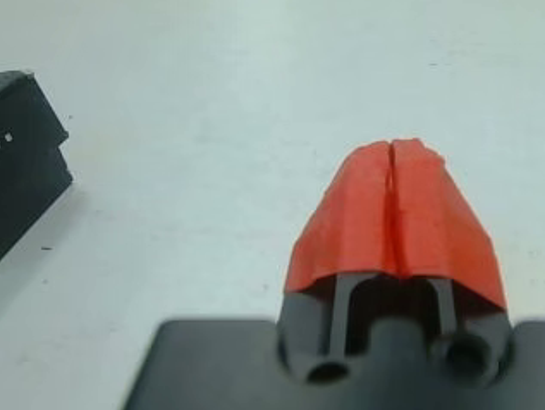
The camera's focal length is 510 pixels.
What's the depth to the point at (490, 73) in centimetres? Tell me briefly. 23.6 cm, roughly.
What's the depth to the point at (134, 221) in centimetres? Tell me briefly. 17.6 cm, roughly.
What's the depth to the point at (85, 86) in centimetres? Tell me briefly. 25.6 cm, roughly.
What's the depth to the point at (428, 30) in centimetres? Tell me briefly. 28.1 cm, roughly.
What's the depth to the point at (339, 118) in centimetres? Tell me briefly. 21.5 cm, roughly.
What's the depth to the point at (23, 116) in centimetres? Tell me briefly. 17.2 cm, roughly.
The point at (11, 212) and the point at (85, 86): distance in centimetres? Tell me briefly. 10.1 cm
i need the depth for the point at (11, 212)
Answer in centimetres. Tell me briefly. Estimated at 17.2 cm.
